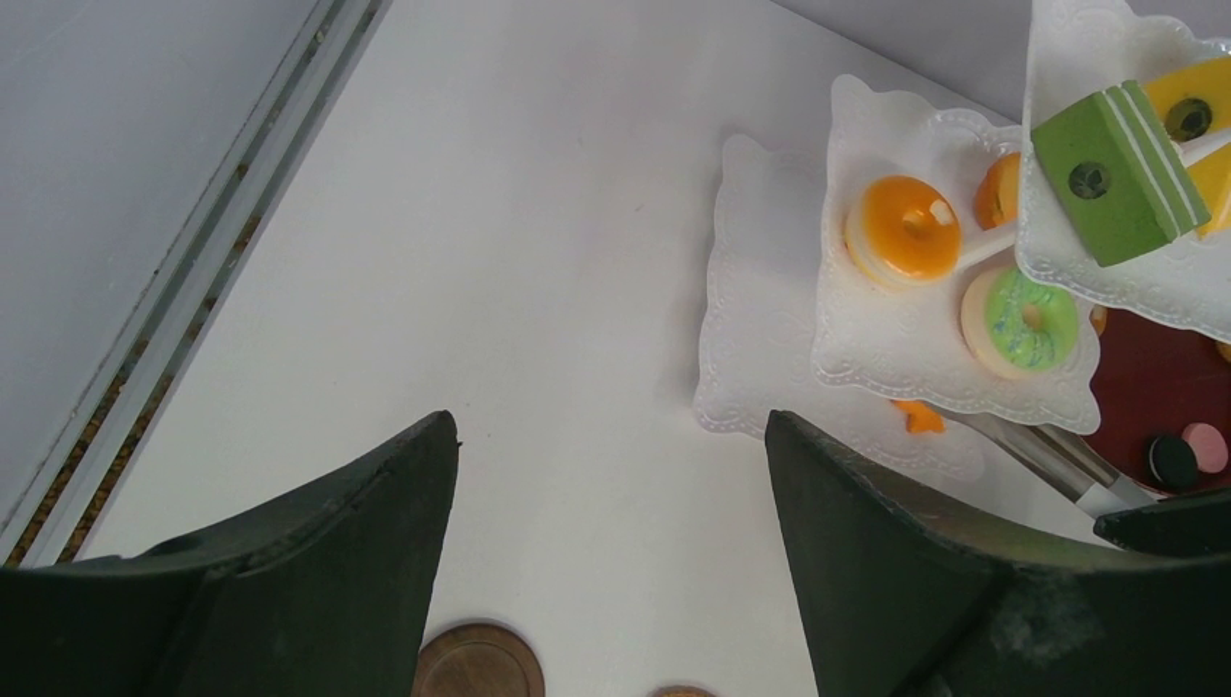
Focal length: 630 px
If this photo were mirrored horizontally, would the pink cookie appear to the left or right of the orange doughnut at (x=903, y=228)?
left

After the wrist spins the camera 360 degrees about its viewing axis, where does the pink cookie appear, right or left?
right

To remove the orange doughnut from the shot by discarding one half, right or left, which half goes?
right

Would the pink cookie need a longer hook than the orange doughnut to pull it in to the camera?
yes

If the orange doughnut were perfectly sharp in this shot, would any blur on the pink cookie come from it being behind the focus or in front of the focus?
behind the focus

